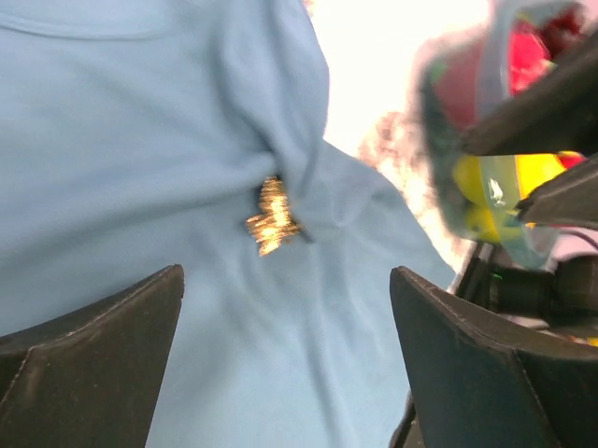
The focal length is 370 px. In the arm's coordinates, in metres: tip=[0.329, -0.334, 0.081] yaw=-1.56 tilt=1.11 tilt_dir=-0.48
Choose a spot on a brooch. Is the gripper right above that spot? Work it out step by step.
Brooch: at (272, 217)
Going straight down, the gripper lands at: (212, 267)
Error right in the image ≈ 0.034 m
Error up in the image ≈ 0.028 m
Image right, in the arm's axes = (cos(yaw), sin(yaw)) = (cos(-1.56), sin(-1.56)) = (0.011, -1.000)
Image up, in the arm's axes = (-sin(yaw), cos(yaw)) = (1.000, 0.011)
Move = error right × image right + error up × image up = 0.034 × (0.011, -1.000) + 0.028 × (1.000, 0.011) = (0.028, -0.034) m
New position = tip + move = (0.329, -0.334) + (0.028, -0.034) = (0.357, -0.368) m
Distance to move = √(0.028² + (-0.034)²) = 0.044 m
Lined up (within 0.02 m)? 0.044 ≥ 0.02, so no
